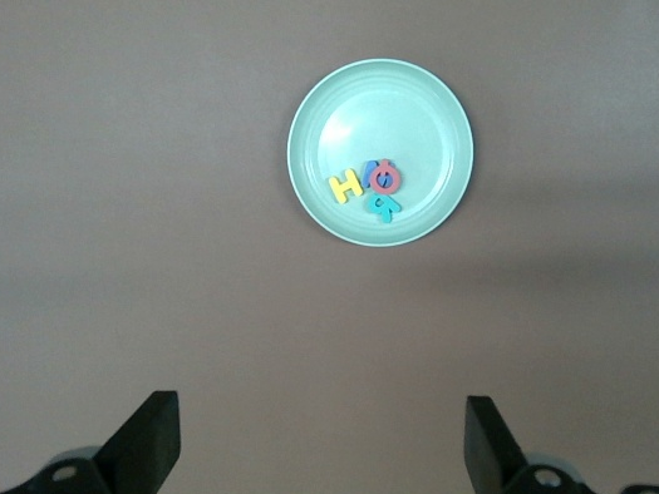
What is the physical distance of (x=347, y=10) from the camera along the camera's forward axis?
51.7 cm

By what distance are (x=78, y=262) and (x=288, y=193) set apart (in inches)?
10.88

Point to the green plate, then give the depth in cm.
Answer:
(427, 119), 52.5 cm

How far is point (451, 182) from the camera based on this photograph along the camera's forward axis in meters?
0.53

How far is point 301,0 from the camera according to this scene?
52.0 cm

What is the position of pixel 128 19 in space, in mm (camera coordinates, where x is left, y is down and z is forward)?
(223, -254, 544)

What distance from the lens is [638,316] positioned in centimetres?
55.0

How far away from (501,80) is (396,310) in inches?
11.23

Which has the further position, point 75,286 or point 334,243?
point 75,286

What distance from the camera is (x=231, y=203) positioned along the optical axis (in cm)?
57.4

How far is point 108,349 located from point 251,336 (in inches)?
7.35

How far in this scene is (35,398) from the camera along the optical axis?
0.66 m

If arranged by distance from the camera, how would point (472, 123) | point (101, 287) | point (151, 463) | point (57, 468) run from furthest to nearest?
point (101, 287) → point (472, 123) → point (151, 463) → point (57, 468)

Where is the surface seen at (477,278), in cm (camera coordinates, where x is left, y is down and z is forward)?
(-17.3, 3.7, 56.1)

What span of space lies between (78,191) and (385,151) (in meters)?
0.37

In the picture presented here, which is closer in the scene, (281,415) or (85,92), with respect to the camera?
(85,92)

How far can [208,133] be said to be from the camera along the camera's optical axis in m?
0.56

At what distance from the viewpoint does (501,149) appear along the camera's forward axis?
20.80 inches
